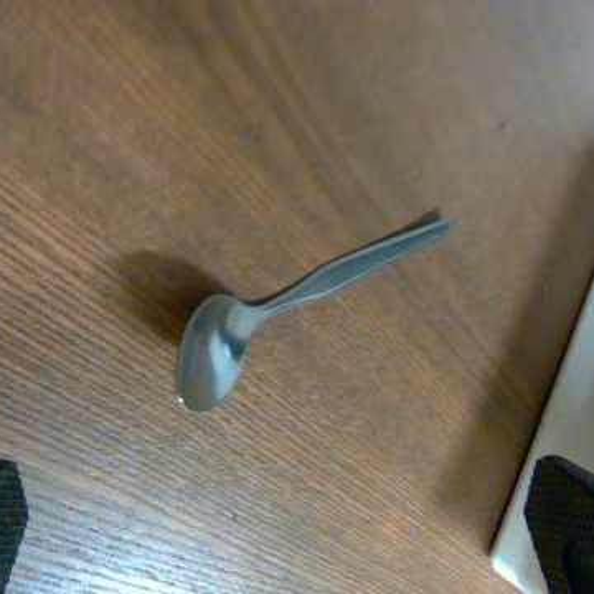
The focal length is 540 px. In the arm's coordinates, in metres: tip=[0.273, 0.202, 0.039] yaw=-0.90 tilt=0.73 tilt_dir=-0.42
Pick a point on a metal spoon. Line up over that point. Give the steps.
Metal spoon: pixel (228, 319)
Going straight down, the gripper lands at: (139, 402)
Error right in the picture ~ 0.023 m
Error up in the picture ~ 0.020 m
Picture right, in the arm's axes = (cos(yaw), sin(yaw)) = (cos(-0.90), sin(-0.90)) = (0.622, -0.783)
Picture up, in the arm's axes = (-sin(yaw), cos(yaw)) = (0.783, 0.622)
Move = error right * picture right + error up * picture up = 0.023 * (0.622, -0.783) + 0.020 * (0.783, 0.622) = (0.030, -0.006) m
Goal = tip + move = (0.273, 0.202) + (0.030, -0.006) = (0.303, 0.196) m
Distance to move = sqrt(0.030**2 + (-0.006)**2) = 0.031 m
Already lined up (within 0.02 m)? 0.031 >= 0.02, so no
